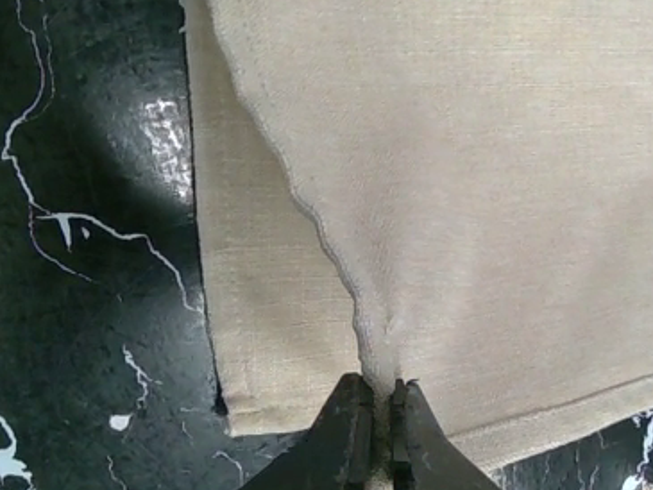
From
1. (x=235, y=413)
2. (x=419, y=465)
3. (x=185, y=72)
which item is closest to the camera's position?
(x=419, y=465)

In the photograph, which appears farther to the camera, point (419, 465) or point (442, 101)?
point (442, 101)

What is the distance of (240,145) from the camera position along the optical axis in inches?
7.45

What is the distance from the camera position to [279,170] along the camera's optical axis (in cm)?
19.1

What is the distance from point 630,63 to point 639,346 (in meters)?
0.097

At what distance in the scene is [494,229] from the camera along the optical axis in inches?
8.13

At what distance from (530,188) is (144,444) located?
0.138m

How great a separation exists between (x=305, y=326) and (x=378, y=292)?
24 mm

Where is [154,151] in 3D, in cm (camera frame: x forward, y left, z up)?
(19.0, 4.4, 2.4)

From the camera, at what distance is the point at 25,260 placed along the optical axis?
18.5 centimetres

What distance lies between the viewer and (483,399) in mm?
220

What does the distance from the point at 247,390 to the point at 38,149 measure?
0.087 m

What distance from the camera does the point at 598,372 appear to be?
9.22 inches

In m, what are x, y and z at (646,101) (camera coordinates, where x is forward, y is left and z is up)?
(0.217, -0.102, 0.046)

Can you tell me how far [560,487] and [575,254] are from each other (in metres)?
0.114

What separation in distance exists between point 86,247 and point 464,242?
10.4 centimetres

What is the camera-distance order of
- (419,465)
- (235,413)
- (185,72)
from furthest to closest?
(235,413), (185,72), (419,465)

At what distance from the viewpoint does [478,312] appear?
21.1 centimetres

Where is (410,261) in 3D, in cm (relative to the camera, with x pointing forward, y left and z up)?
(19.9, -2.4, -0.5)

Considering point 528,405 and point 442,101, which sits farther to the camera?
point 528,405

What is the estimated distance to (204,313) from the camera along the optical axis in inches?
8.06

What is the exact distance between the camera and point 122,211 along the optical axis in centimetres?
19.1
